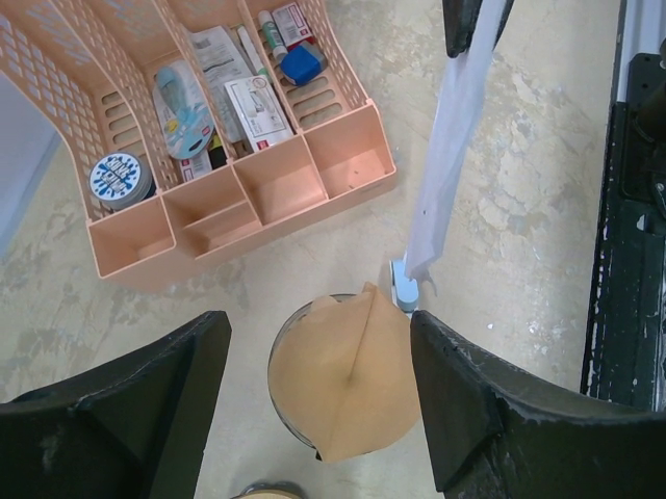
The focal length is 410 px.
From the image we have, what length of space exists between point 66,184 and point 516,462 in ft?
2.070

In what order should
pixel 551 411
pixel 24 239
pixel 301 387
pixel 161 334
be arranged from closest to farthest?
pixel 551 411, pixel 301 387, pixel 161 334, pixel 24 239

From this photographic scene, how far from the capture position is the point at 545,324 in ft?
1.412

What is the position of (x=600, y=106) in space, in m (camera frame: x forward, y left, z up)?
(0.498, -0.327, 0.182)

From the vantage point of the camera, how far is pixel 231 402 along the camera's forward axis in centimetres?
43.7

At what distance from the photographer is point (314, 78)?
543 mm

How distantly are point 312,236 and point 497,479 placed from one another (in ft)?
1.385

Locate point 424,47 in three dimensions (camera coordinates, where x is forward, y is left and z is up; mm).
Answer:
(547, -117, 280)

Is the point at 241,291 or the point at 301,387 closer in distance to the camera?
the point at 301,387

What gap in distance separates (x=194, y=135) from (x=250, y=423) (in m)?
0.345

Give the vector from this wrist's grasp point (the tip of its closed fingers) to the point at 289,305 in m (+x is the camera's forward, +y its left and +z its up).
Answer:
(0.314, 0.047, -0.035)

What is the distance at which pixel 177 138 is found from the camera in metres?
0.510

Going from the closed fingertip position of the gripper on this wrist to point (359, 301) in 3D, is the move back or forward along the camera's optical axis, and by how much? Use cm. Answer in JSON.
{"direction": "forward", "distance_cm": 13.0}

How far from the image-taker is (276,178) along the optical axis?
0.477 metres

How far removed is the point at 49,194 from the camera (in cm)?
53.7

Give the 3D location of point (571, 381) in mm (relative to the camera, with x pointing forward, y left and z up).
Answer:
(412, -240, -132)

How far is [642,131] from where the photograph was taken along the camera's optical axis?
0.468m

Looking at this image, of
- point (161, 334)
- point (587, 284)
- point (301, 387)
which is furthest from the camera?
point (161, 334)

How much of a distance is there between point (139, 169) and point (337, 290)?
0.845ft

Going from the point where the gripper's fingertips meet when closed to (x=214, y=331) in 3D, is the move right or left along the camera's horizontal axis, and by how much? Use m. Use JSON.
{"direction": "left", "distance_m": 0.032}

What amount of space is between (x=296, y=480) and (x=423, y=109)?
45.7 centimetres

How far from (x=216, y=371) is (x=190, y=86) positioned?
1.618 ft

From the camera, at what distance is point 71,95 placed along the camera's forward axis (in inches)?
19.81

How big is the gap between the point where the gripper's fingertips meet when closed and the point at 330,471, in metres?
0.327

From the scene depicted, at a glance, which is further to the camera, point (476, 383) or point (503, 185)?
point (503, 185)

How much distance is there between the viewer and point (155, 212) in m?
0.438
